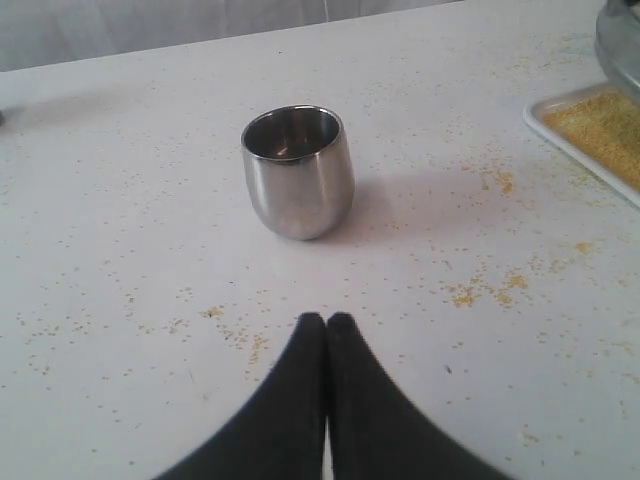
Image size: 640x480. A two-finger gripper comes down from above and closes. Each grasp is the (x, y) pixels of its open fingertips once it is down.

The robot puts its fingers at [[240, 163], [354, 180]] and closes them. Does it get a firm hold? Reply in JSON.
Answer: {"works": true}

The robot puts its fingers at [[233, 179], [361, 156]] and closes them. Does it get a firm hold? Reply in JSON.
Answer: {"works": true}

